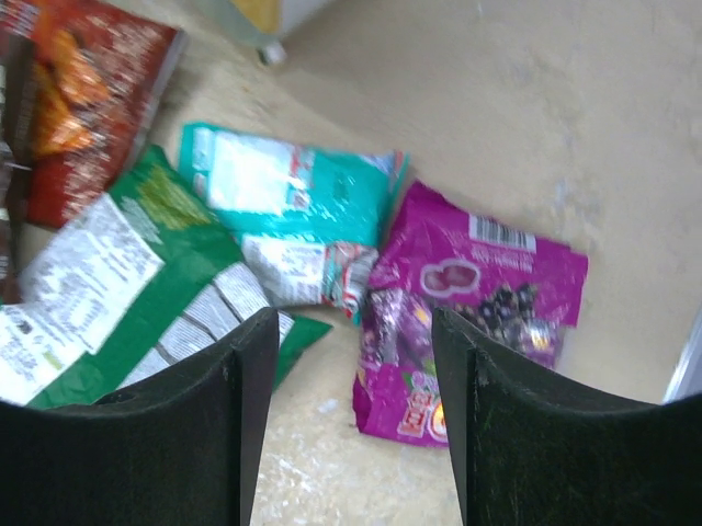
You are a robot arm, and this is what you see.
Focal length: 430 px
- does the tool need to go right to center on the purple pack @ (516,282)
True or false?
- True
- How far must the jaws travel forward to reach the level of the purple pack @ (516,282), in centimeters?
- Approximately 9.1 cm
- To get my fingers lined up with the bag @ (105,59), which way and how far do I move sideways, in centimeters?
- 17.3 cm to the left
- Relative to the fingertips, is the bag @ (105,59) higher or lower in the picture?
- Higher
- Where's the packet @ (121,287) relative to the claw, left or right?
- Left
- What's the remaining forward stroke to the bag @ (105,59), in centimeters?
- Approximately 21.6 cm
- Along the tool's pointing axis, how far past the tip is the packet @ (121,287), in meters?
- Approximately 0.087 m
